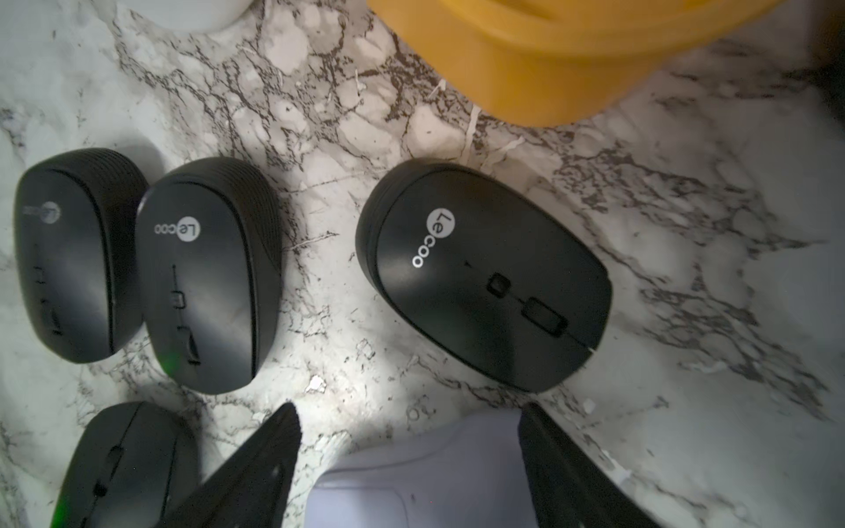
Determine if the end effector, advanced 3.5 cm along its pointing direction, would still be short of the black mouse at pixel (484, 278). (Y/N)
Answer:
N
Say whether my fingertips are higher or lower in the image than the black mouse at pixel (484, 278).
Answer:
lower
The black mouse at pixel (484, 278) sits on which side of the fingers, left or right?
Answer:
right
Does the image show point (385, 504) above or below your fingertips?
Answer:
below
